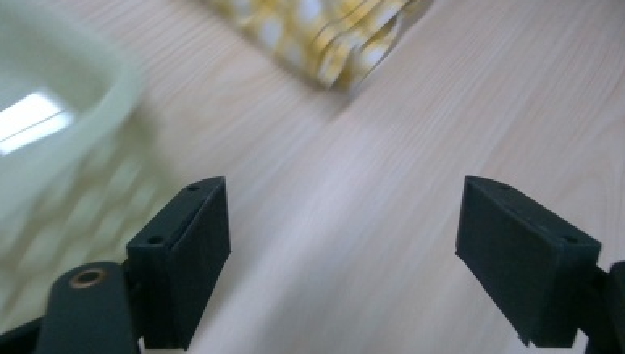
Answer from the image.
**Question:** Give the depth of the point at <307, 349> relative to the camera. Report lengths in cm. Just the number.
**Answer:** 14.6

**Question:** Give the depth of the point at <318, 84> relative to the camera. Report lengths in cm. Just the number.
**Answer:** 21.7

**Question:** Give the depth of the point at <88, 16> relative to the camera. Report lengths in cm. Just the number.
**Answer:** 25.2

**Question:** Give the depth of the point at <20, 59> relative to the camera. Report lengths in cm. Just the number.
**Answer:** 23.1

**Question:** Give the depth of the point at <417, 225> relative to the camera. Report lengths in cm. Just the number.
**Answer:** 17.3

